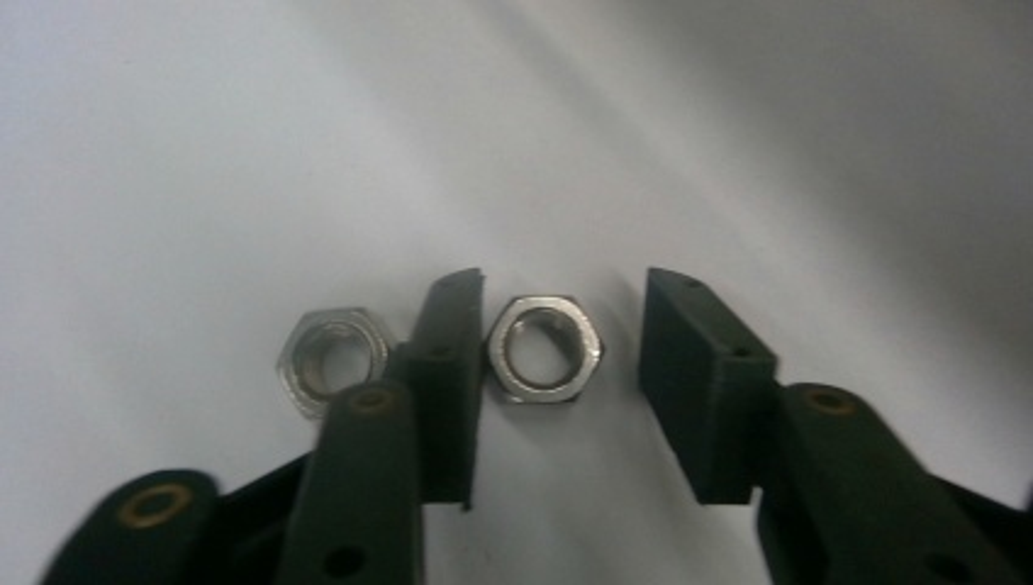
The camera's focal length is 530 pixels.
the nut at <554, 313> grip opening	0.021 m
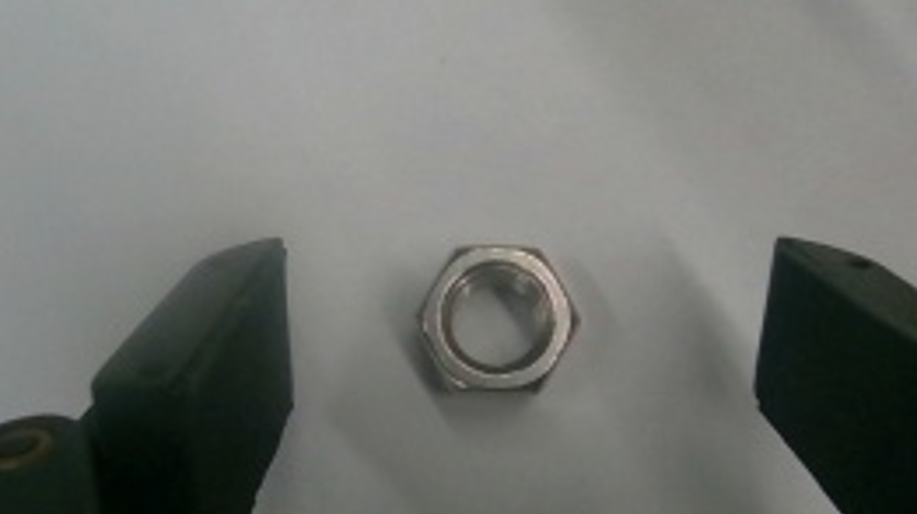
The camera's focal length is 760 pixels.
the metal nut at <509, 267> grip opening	0.022 m
